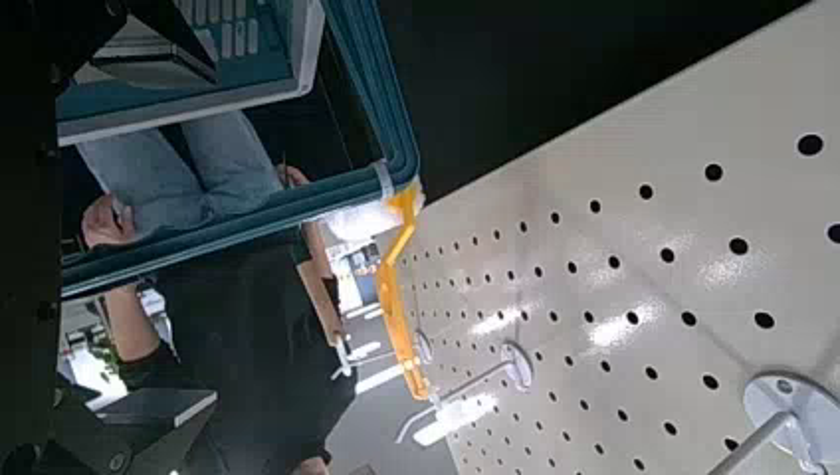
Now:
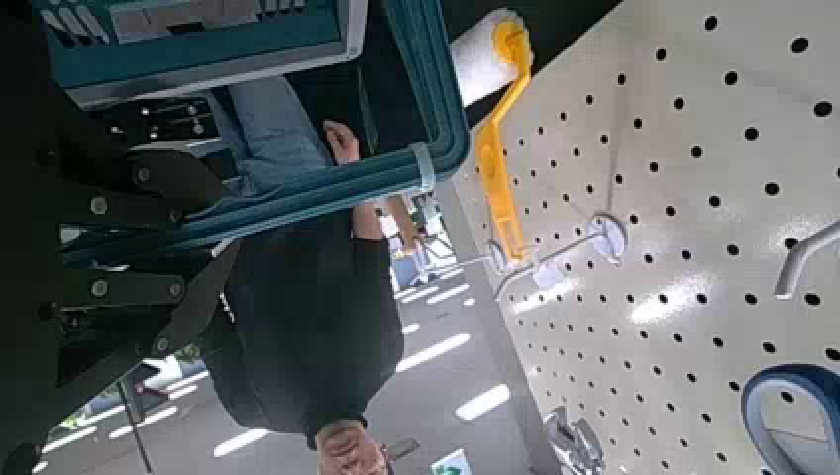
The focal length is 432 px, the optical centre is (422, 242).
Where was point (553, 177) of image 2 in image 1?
[469, 292]
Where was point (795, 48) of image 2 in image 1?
[664, 256]
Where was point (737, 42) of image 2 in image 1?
[616, 231]
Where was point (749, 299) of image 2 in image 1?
[638, 465]
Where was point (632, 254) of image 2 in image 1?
[539, 387]
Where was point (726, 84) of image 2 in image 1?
[609, 265]
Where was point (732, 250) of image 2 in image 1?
[621, 415]
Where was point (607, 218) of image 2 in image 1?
[515, 348]
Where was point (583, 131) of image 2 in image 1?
[492, 261]
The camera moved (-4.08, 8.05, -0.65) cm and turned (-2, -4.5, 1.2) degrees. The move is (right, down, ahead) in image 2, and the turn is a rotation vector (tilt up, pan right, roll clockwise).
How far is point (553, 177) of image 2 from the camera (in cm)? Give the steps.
Match in image 1: (469, 292)
Lens distortion: small
With the camera's turn undone = (469, 292) rotated by (2, 4.5, -1.2) degrees = (504, 276)
Disparity in y = 276 - 177 = 99 px
Pixels from centre = 276 - 242 = 34 px
Depth = (focal length · move down - pixels from centre · move ahead) / disparity = (432 · 8.05 - 34 · (-0.65)) / 99 = (3477.6 - (-22.1)) / 99 = 3499.7 / 99 = 35.4 cm
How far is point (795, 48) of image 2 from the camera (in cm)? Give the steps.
Match in image 1: (664, 256)
Lens distortion: small
With the camera's turn undone = (664, 256) rotated by (2, 4.5, -1.2) degrees = (711, 236)
Disparity in y = 236 - 48 = 188 px
Pixels from centre = 236 - 242 = -6 px
Depth = (focal length · move down - pixels from centre · move ahead) / disparity = (432 · 8.05 - (-6) · (-0.65)) / 188 = (3477.6 - 3.9) / 188 = 3473.7 / 188 = 18.5 cm
